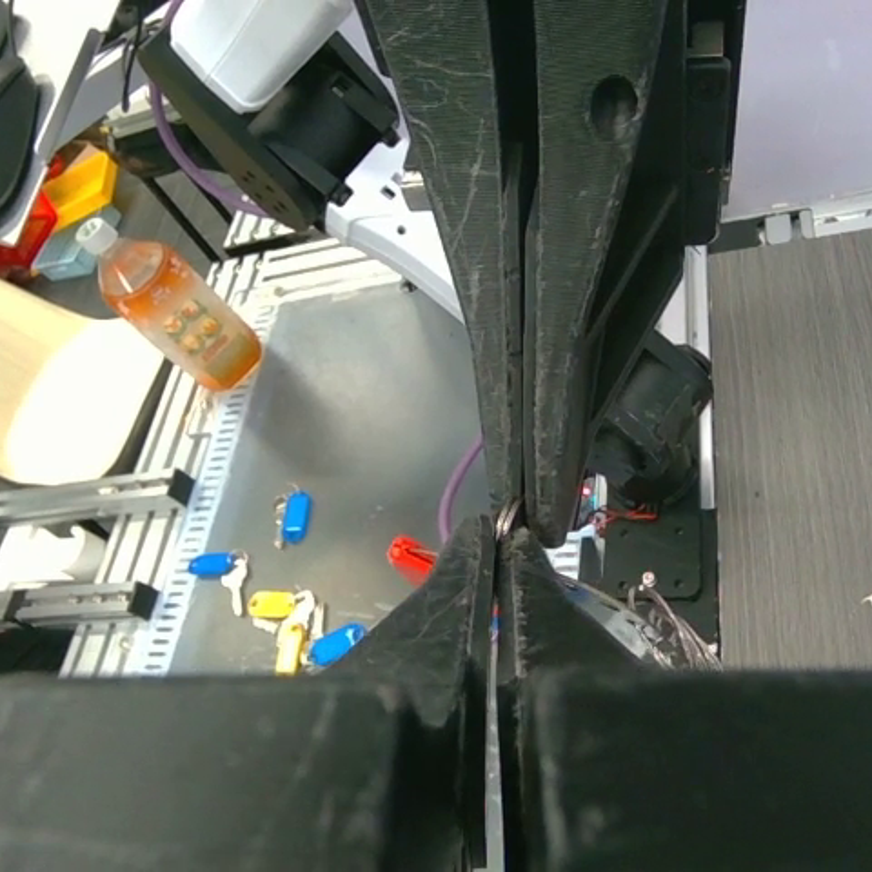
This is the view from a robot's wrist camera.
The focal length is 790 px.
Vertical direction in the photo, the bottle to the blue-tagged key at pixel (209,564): down.
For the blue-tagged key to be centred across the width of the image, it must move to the right.
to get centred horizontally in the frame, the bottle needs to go right.
